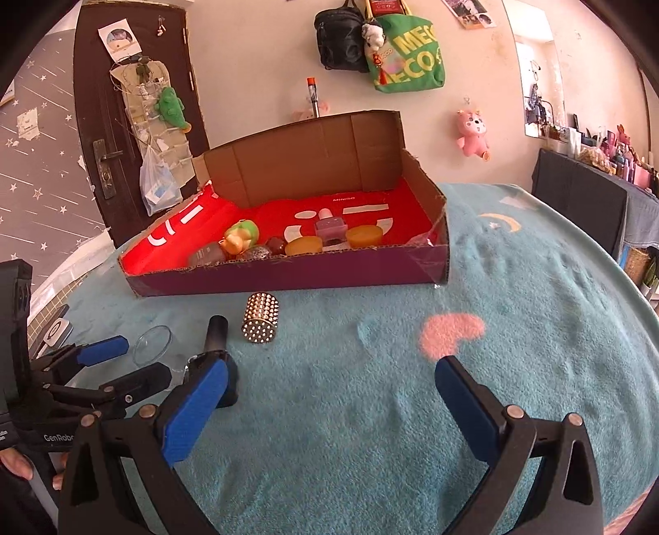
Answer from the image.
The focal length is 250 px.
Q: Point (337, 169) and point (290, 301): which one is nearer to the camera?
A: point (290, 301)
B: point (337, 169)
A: A: point (290, 301)
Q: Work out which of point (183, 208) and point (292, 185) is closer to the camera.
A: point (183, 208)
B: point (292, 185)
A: A: point (183, 208)
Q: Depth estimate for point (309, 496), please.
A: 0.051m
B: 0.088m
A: B: 0.088m
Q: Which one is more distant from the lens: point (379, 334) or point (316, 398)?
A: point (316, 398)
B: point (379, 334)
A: B: point (379, 334)
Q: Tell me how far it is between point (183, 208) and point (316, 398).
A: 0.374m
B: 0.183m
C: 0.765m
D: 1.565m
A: A: 0.374m
